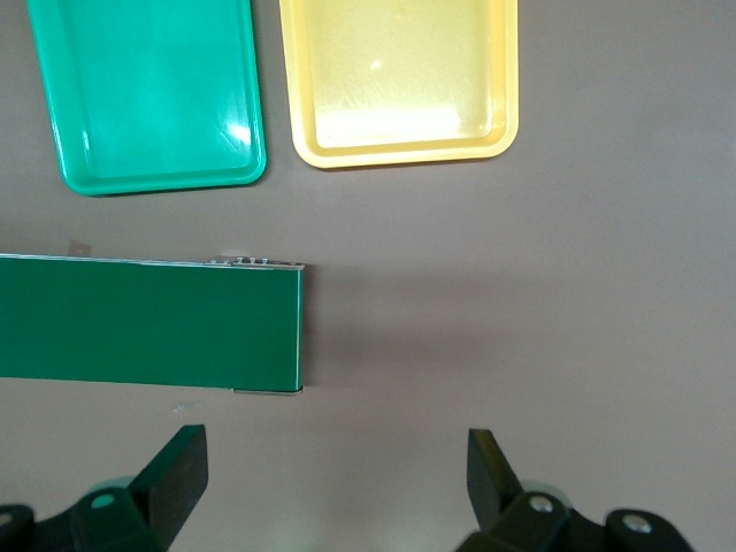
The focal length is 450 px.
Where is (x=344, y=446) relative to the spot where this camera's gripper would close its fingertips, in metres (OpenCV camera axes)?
(-0.026, 0.177, 0.459)

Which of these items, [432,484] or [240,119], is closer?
[240,119]

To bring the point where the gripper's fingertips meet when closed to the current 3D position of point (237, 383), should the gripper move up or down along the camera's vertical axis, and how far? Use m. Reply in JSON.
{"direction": "down", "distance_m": 0.067}

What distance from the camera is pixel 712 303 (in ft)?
1.89

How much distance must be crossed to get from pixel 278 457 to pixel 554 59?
0.63 m

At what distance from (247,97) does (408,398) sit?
0.44 m

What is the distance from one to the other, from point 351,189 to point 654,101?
14.98 inches

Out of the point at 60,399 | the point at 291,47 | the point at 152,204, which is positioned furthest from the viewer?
the point at 60,399

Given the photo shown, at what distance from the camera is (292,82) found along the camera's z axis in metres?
0.52

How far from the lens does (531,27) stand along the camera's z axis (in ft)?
1.70

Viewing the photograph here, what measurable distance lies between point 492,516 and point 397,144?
0.48m

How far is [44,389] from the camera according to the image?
0.61 m

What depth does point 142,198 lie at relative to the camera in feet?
1.84

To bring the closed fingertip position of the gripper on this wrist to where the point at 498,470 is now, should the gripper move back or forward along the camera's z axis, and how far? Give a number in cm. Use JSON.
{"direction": "back", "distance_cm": 4.5}

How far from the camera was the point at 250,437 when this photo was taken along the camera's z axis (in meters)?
0.62

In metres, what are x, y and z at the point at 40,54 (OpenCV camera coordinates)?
(-0.381, -0.258, 0.510)

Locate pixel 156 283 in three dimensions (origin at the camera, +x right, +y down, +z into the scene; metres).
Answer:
(-0.248, 0.006, 0.514)

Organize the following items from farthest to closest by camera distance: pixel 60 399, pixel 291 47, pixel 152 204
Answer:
pixel 60 399 → pixel 152 204 → pixel 291 47

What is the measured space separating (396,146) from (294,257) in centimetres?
18.7

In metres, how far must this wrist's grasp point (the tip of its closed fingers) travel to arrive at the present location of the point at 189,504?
0.05

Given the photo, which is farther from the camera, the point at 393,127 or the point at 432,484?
the point at 432,484

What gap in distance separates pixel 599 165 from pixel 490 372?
0.975 feet

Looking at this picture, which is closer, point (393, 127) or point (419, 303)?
point (393, 127)

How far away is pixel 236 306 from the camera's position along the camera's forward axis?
520 mm

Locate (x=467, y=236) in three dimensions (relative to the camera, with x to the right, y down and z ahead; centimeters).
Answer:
(12.2, -5.3, 56.4)

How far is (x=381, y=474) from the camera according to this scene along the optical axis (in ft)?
2.07

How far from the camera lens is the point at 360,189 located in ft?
1.82
